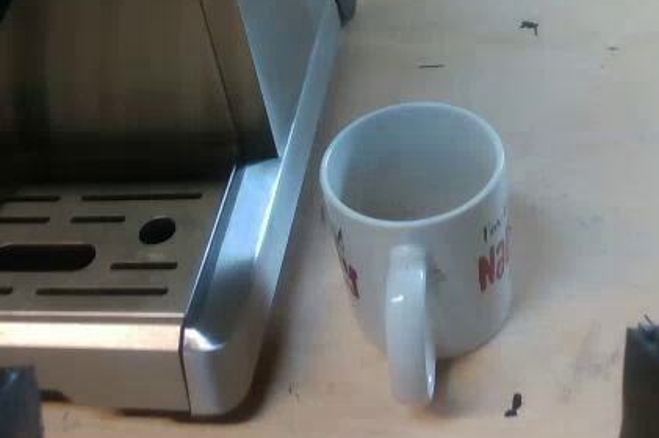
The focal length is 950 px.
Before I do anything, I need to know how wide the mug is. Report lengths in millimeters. 78
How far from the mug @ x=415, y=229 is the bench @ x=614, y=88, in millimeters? 248
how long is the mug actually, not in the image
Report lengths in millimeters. 121
